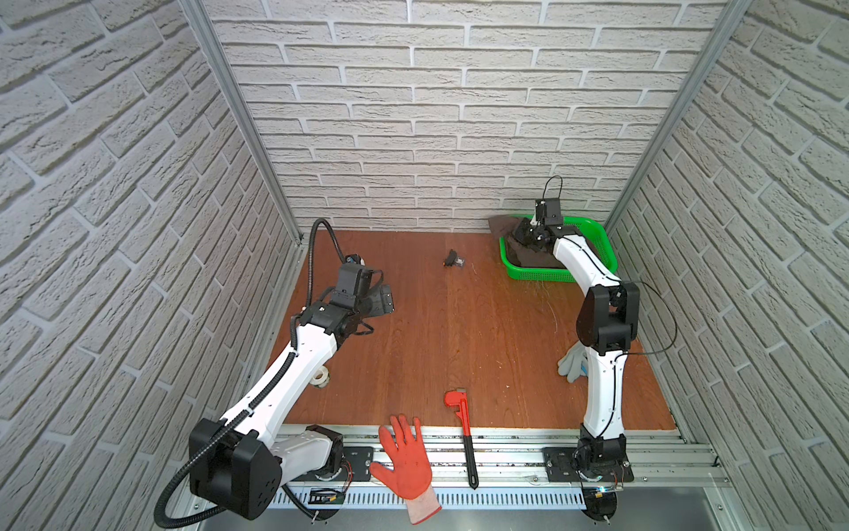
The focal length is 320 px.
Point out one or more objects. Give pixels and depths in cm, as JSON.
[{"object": "small black metal object", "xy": [452, 259], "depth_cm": 114.7}]
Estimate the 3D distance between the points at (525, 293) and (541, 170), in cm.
41.6
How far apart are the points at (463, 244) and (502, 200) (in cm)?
21.9
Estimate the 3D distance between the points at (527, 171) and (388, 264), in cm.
58.0
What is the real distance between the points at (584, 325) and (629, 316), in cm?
8.1
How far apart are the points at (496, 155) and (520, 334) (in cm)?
57.2
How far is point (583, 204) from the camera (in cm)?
117.9
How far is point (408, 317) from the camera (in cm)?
103.1
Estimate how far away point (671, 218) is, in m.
0.93
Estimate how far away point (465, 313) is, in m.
1.03
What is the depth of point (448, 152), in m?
1.02
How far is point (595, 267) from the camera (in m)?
0.66
